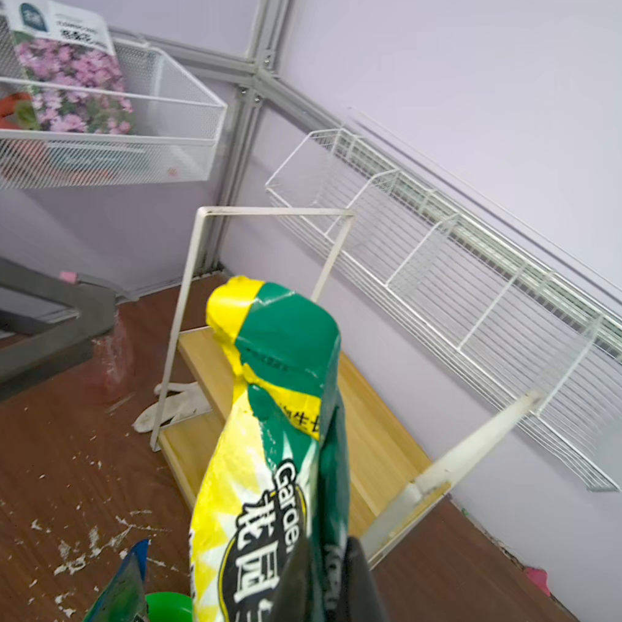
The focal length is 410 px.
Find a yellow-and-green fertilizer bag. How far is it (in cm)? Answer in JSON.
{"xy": [279, 347], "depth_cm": 10.5}
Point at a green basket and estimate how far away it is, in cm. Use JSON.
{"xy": [169, 607], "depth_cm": 36.4}
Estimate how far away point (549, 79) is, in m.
0.491
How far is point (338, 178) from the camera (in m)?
0.688
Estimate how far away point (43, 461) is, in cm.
50.8
